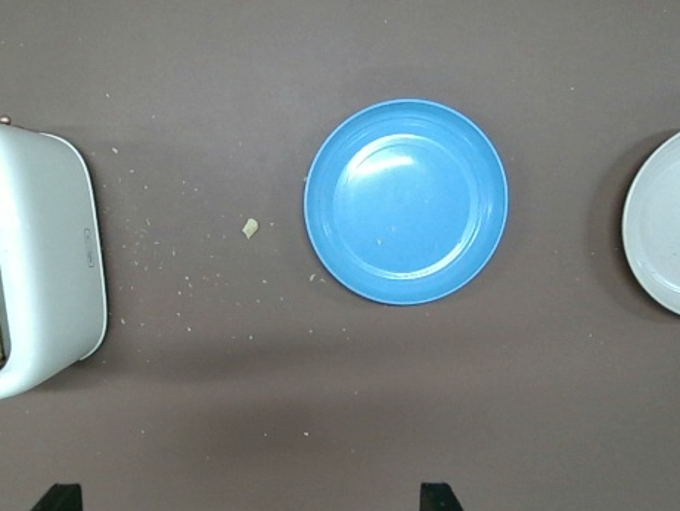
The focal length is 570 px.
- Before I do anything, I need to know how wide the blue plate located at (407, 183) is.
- Around 19.6 cm, I'd say.
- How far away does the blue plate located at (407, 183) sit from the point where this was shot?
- 57.1 cm from the camera.
